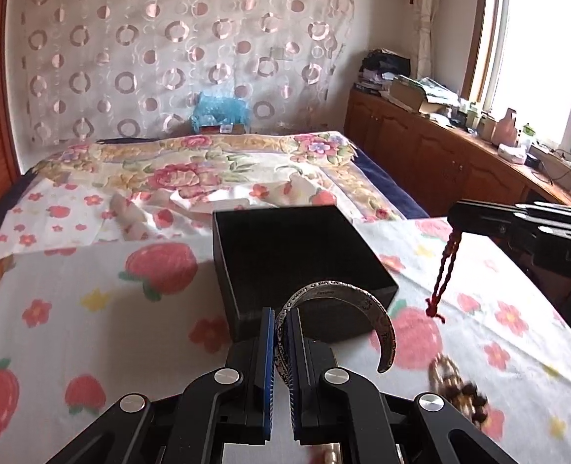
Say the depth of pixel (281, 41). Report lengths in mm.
Approximately 1745 mm.

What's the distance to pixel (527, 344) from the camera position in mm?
Approximately 246 mm.

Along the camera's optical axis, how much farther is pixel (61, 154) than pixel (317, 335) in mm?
Approximately 787 mm.

